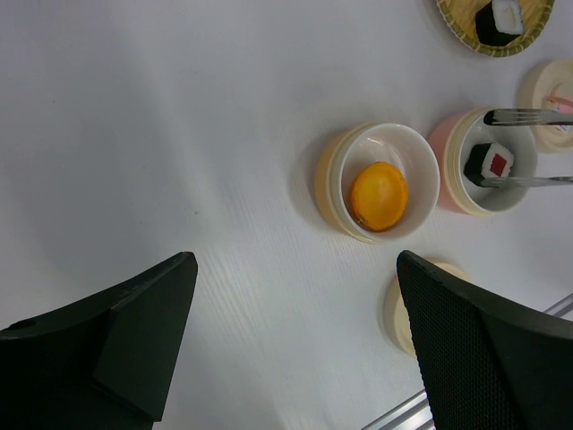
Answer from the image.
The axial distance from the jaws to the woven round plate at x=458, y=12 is 33.2 cm.
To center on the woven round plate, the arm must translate right.
